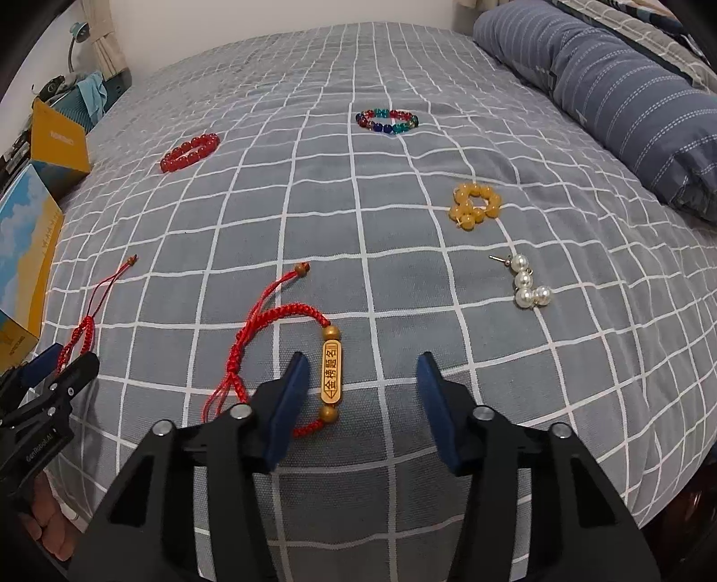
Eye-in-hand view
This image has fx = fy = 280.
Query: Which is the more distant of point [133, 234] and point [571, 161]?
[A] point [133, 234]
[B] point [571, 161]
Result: [B]
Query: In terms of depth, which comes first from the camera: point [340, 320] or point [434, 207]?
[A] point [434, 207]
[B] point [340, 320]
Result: [B]
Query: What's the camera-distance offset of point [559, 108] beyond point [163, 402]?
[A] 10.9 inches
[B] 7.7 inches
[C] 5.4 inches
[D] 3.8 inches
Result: [A]
